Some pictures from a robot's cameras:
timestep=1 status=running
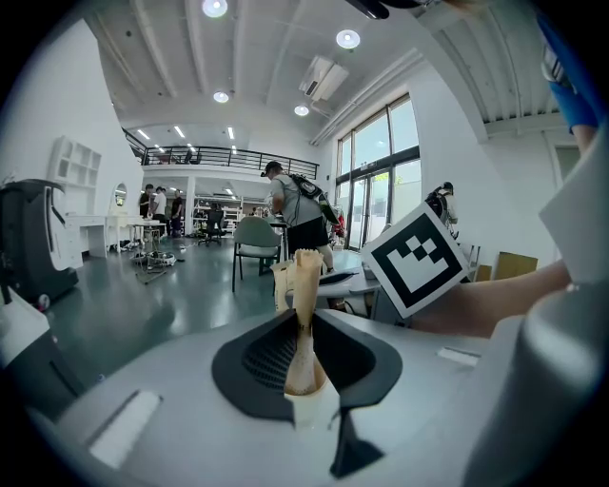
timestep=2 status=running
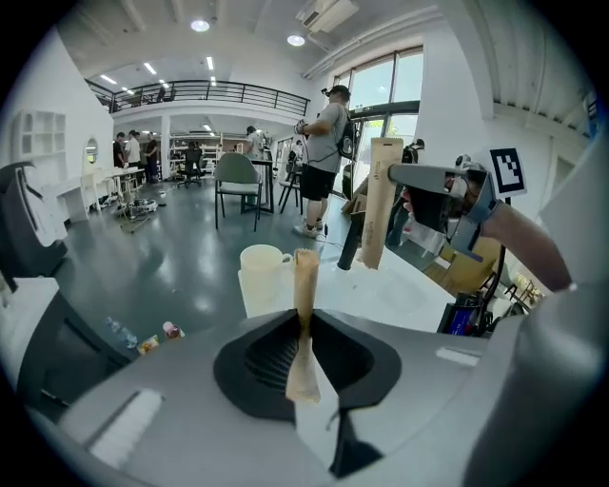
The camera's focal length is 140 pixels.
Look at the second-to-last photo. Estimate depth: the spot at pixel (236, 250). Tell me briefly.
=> Maybe 1.43 m.
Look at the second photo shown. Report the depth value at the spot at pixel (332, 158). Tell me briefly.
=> Its depth is about 1.31 m.
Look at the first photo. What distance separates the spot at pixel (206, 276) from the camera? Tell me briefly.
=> Roughly 1.66 m.
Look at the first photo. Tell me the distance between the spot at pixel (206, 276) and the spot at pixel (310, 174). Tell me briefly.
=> About 6.05 m.
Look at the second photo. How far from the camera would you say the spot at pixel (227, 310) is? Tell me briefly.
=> It's roughly 0.72 m from the lens.
